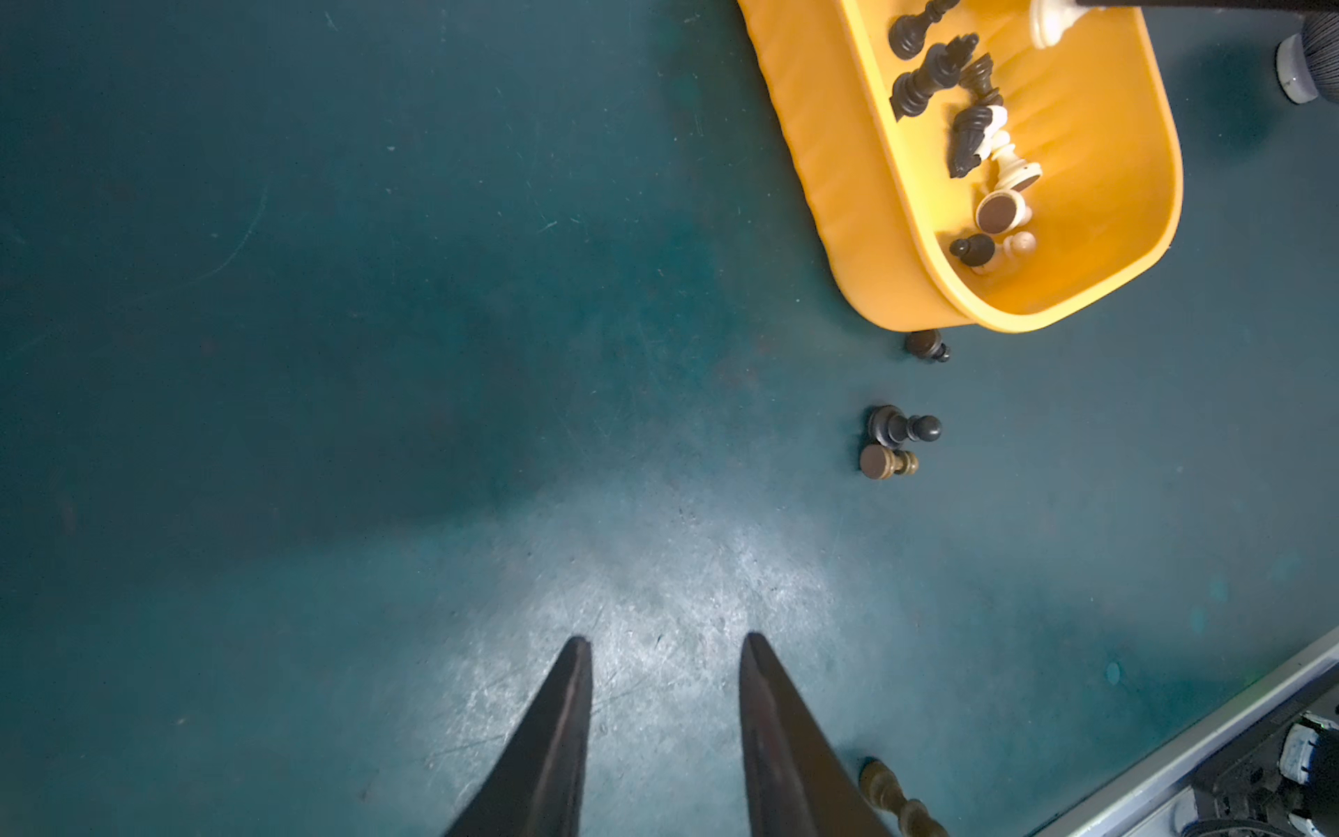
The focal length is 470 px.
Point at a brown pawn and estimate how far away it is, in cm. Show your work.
Pixel: (886, 463)
Endpoints: (860, 461), (918, 461)
Apparent size = 918 - 860 = 58 px
True size ≈ 2.8 cm
Depth = focal length · true size / apparent size = 470 · 2.8 / 58 = 22.7 cm
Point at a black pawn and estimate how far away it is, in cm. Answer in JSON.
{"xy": [913, 82], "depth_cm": 19.4}
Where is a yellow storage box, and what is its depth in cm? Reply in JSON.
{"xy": [1085, 97], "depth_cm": 22.9}
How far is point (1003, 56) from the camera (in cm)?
25.2
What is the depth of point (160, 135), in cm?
15.0
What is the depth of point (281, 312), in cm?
15.8
